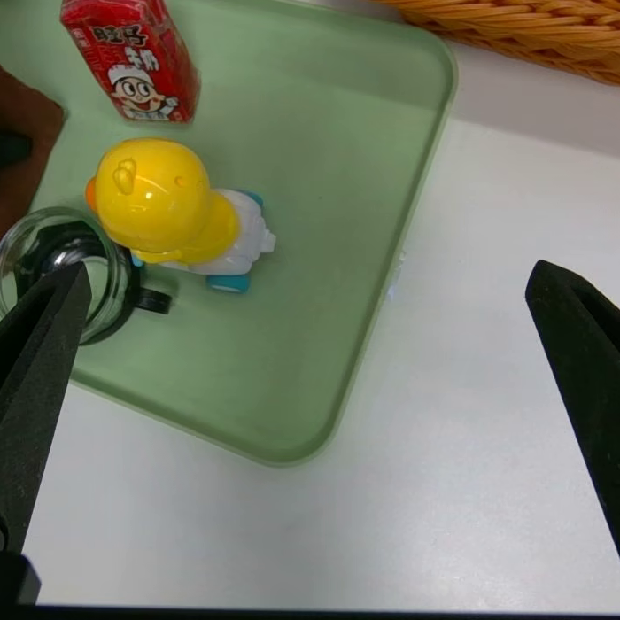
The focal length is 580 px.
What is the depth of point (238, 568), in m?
0.33
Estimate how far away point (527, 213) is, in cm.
32.2
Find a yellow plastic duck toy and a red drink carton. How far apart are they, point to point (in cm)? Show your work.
Yellow plastic duck toy: pixel (191, 227), depth ≈ 26.4 cm
Red drink carton: pixel (116, 20), depth ≈ 28.8 cm
Difference across the image ≈ 11.5 cm
Depth difference = 28.8 − 26.4 = 2.4 cm
Total distance = √(difference across the image² + depth difference²) = √(11.5² + 2.4²) = 11.7 cm
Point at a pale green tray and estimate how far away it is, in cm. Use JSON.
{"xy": [313, 131], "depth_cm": 35.1}
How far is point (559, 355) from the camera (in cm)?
10.6
